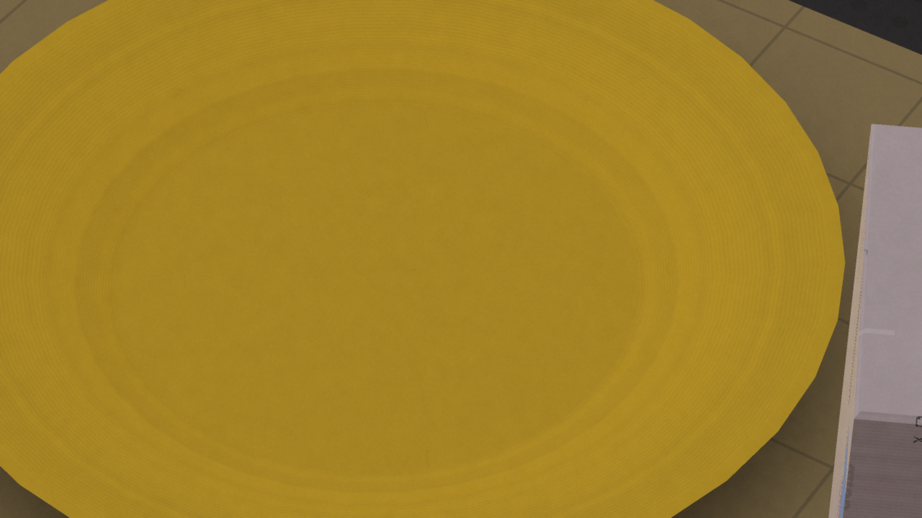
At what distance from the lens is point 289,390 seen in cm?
74.1

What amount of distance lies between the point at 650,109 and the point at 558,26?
0.104ft

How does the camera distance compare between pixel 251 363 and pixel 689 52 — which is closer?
pixel 251 363

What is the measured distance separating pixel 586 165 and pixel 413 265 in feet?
0.156

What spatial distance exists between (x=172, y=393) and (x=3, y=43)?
120 millimetres

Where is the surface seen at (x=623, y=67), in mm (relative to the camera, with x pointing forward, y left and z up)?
(799, -35, 42)

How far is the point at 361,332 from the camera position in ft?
2.471

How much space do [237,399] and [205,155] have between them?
73mm

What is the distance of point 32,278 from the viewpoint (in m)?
0.755

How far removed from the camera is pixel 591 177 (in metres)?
0.786

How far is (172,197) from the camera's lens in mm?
782

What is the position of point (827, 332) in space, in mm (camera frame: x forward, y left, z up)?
(736, -73, -15)

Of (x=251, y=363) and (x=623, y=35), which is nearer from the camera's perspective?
(x=251, y=363)

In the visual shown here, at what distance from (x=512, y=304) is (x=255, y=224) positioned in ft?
0.194

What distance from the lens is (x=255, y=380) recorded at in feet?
2.439

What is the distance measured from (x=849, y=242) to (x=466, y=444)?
0.102 m

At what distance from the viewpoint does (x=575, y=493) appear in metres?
0.710

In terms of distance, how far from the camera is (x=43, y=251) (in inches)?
29.97

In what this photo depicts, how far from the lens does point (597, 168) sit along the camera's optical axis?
787 millimetres

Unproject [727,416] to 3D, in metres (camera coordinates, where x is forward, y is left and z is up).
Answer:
(0.723, -0.052, -0.031)
